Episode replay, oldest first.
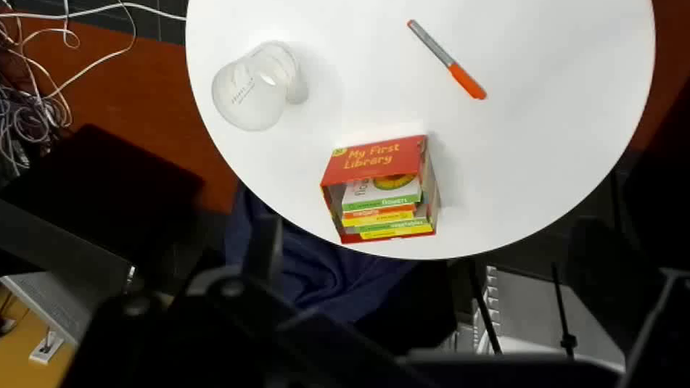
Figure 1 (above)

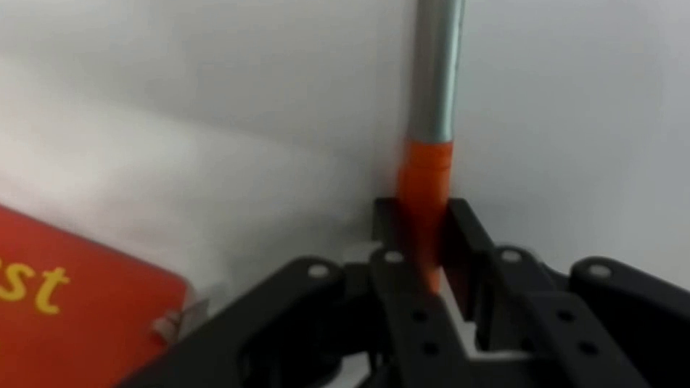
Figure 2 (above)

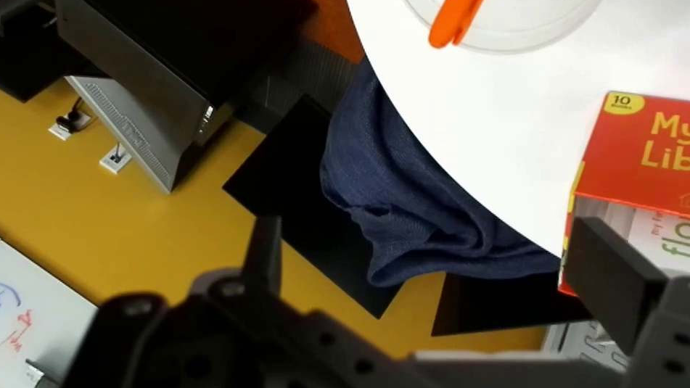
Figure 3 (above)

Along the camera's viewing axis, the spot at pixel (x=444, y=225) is 0.69 m out.
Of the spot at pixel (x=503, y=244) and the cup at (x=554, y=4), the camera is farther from the spot at pixel (x=503, y=244).
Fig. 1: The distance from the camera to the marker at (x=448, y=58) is 0.67 m.
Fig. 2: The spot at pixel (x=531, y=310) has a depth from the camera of 0.10 m.
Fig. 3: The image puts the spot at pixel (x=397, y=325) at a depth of 1.57 m.
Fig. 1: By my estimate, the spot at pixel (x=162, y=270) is 2.21 m from the camera.
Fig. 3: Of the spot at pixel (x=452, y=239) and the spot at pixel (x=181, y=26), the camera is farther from the spot at pixel (x=181, y=26).
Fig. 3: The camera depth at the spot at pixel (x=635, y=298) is 0.13 m.
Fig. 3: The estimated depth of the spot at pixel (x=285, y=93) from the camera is 1.78 m.
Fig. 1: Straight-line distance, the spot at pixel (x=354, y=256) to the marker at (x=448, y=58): 0.49 m.
